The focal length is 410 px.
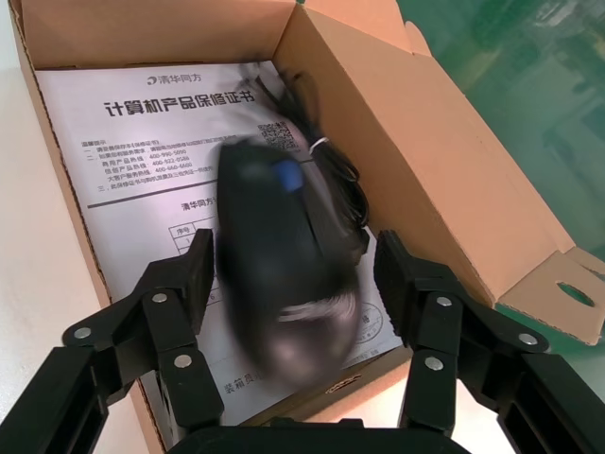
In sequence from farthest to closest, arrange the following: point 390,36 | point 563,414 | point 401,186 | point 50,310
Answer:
point 390,36 → point 401,186 → point 50,310 → point 563,414

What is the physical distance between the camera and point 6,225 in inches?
7.73

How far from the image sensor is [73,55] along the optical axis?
0.22m

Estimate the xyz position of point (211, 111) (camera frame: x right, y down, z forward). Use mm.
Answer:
(-58, -73, 257)

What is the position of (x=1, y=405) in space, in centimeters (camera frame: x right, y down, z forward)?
(-12.7, 7.5, 16.3)

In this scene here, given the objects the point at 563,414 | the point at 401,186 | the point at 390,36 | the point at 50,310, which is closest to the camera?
the point at 563,414

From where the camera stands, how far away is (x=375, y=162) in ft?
0.85

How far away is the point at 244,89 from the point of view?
0.28 metres

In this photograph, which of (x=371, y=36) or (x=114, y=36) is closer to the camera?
(x=114, y=36)

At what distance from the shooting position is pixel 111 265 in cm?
18.6

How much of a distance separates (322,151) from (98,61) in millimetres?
145

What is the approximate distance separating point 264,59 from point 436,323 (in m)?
0.25

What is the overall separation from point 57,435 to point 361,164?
0.743ft

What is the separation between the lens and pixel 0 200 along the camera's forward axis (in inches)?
7.89

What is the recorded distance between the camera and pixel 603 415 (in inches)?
3.28

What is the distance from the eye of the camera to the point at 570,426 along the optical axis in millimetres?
81

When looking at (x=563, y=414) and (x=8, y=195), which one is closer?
(x=563, y=414)

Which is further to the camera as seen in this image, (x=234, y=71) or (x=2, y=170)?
(x=234, y=71)

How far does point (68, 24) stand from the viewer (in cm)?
20.5

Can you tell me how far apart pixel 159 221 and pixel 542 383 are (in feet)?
0.57

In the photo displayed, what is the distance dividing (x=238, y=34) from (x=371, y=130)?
108 millimetres

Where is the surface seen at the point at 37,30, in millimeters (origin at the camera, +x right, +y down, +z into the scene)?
(-135, -100, 199)
